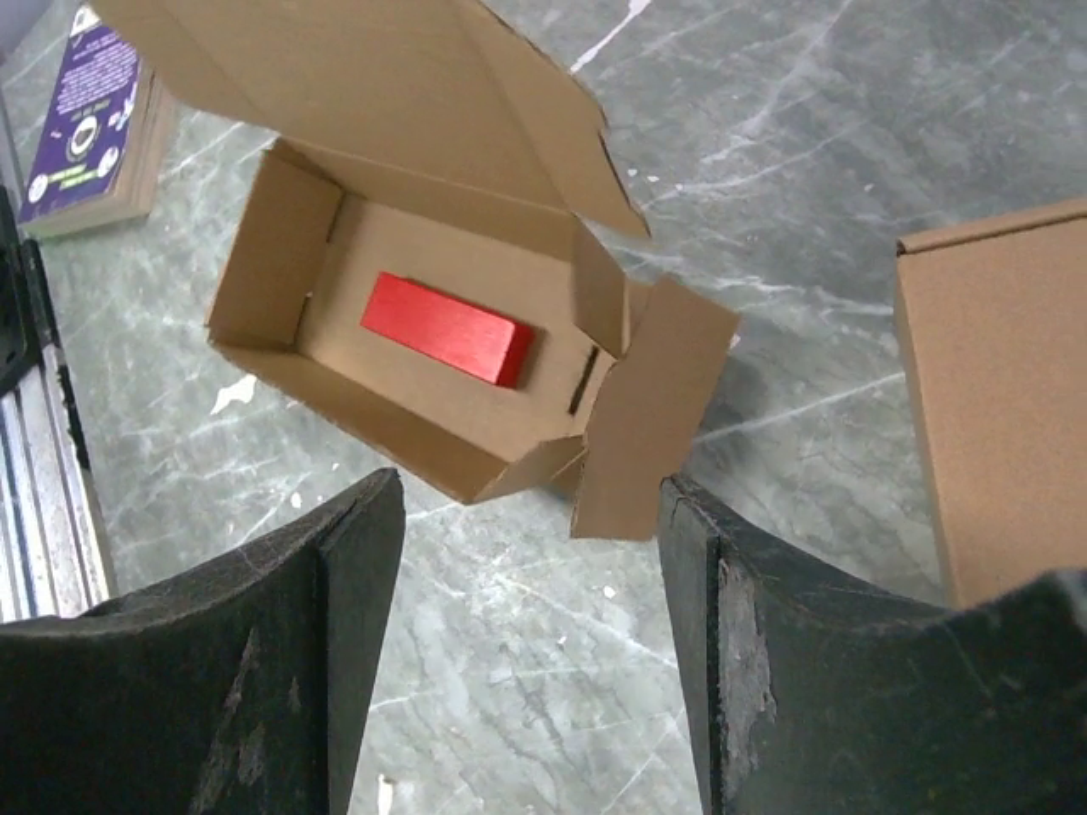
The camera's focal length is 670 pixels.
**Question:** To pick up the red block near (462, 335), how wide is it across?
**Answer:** About 0.028 metres

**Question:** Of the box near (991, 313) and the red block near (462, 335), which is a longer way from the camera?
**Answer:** The red block

